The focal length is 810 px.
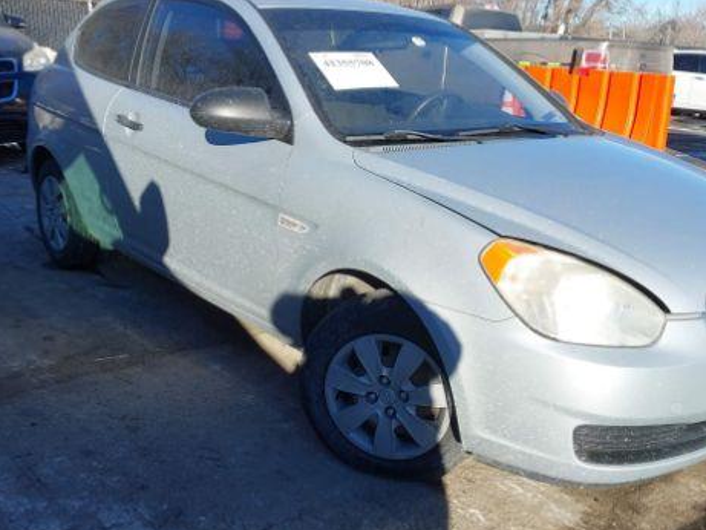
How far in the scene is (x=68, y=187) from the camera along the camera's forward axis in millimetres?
4665

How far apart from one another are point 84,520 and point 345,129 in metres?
1.63

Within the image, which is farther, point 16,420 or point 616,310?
point 16,420

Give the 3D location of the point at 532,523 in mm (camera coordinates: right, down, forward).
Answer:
(615, 886, 2739)

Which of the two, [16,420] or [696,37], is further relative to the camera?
[696,37]

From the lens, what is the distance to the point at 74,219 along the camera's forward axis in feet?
15.5

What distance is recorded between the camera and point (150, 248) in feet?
13.1

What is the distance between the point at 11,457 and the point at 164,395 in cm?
69

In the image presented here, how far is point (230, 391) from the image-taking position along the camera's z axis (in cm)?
357

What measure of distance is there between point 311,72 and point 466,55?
3.39 ft

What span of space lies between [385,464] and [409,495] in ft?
0.45

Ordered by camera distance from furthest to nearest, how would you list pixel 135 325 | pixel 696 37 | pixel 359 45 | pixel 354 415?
pixel 696 37
pixel 135 325
pixel 359 45
pixel 354 415

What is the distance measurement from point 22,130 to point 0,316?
4214mm

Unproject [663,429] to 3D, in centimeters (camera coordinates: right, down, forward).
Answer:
(95, 50, 242)

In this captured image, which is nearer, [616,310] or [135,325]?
[616,310]

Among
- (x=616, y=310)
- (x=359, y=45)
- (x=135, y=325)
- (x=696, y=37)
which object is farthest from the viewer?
(x=696, y=37)

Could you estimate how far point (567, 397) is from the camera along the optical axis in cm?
232

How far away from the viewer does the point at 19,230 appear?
5.84 metres

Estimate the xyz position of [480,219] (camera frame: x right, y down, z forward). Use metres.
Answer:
(0.40, -0.14, 2.54)

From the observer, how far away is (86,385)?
3561 mm

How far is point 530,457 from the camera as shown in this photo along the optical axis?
2454 millimetres

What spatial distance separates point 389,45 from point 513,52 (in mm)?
8860

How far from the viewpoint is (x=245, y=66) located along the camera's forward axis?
3.43 metres
